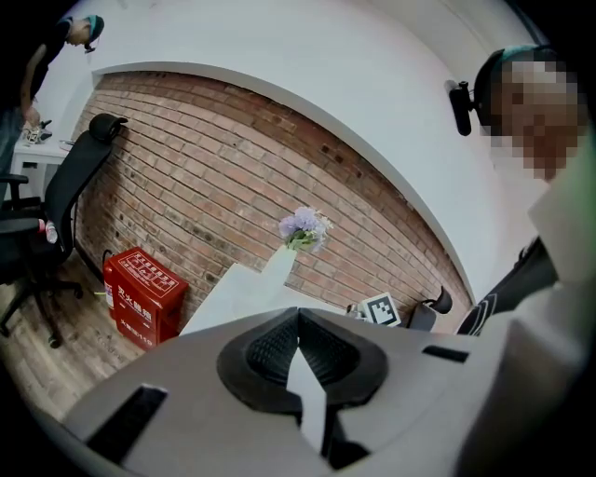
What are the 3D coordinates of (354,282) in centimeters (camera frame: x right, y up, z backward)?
(30.7, -24.1, -71.3)

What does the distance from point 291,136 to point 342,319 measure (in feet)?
2.191

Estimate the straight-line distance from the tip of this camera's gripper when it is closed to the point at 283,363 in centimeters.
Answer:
5.0

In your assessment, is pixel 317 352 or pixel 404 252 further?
pixel 404 252

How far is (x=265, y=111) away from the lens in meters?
0.489

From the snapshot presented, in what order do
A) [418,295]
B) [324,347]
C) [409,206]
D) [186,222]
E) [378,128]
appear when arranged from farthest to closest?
[418,295] → [409,206] → [186,222] → [378,128] → [324,347]

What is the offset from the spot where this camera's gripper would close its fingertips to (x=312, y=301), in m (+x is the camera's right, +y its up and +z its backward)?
(0.064, -0.255, -0.541)

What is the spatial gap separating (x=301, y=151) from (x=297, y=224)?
41.0cm

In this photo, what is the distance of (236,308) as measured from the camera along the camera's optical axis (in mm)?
353

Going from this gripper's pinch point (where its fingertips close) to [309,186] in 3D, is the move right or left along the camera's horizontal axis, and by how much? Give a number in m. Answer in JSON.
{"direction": "right", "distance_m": 0.043}

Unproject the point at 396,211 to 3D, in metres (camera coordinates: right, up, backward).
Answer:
(0.538, 0.150, -0.669)

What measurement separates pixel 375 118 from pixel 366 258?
650 mm

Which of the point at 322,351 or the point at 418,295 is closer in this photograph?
the point at 322,351

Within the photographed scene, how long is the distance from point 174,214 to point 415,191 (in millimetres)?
1100

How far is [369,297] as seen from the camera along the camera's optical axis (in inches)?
29.67

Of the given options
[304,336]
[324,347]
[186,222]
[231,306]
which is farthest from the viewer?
[186,222]

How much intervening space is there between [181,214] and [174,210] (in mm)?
42

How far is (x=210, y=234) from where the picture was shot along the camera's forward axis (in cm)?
56.0

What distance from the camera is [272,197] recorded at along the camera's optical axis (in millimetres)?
571

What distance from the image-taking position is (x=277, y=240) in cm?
60.8

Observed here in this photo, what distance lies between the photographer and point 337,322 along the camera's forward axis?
0.082 meters

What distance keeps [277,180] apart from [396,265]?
2.678 feet

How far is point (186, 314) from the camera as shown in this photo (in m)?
0.613

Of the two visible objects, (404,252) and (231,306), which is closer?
(231,306)

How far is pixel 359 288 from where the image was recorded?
2.385ft

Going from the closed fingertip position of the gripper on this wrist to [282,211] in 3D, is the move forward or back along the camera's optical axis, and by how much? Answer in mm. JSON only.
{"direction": "forward", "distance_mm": 477}

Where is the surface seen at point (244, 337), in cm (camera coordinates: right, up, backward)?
(-2.7, -5.1, -6.1)
